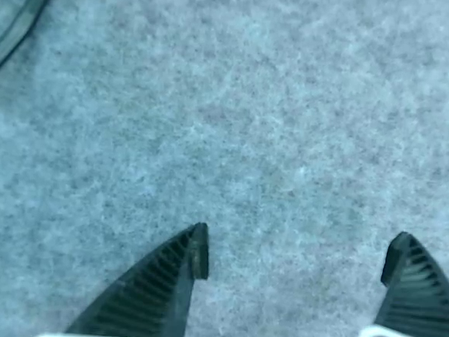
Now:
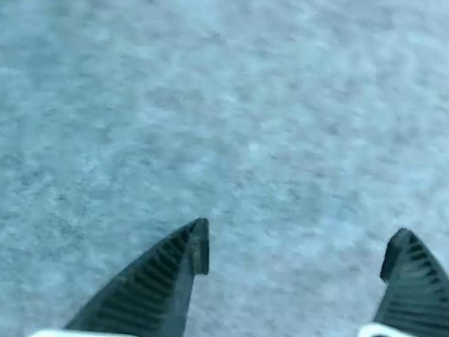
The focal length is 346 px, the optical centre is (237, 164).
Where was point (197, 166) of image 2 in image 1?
[240, 181]
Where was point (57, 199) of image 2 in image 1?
[104, 205]
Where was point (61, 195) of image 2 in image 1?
[107, 201]
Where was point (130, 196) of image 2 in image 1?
[174, 206]
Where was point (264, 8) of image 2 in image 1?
[314, 34]
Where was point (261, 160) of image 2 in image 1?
[302, 179]
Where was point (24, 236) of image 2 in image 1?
[68, 239]
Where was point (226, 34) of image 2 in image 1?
[276, 56]
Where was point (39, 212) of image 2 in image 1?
[84, 216]
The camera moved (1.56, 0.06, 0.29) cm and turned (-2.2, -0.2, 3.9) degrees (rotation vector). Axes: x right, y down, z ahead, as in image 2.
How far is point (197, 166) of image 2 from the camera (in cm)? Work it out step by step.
Same point in image 1: (240, 181)
Lens distortion: small
With the camera's turn undone = (240, 181) rotated by (2.2, 0.2, -3.9) degrees = (242, 167)
Disparity in x = 242 - 197 = 45 px
Pixels from centre = 242 - 237 = 5 px
Depth = (focal length × move right - pixels from centre × move ahead) / disparity = (346 × 1.56 - 5 × 0.29) / 45 = (539.76 - 1.45) / 45 = 538.31 / 45 = 12.0 cm
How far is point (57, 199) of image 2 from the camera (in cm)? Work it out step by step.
Same point in image 1: (104, 205)
Lens distortion: small
With the camera's turn undone = (104, 205) rotated by (2.2, 0.2, -3.9) degrees = (109, 200)
Disparity in x = 109 - 57 = 52 px
Pixels from centre = 109 - 237 = -128 px
Depth = (focal length × move right - pixels from centre × move ahead) / disparity = (346 × 1.56 - (-128) × 0.29) / 52 = (539.76 - (-37.12)) / 52 = 576.88 / 52 = 11.1 cm
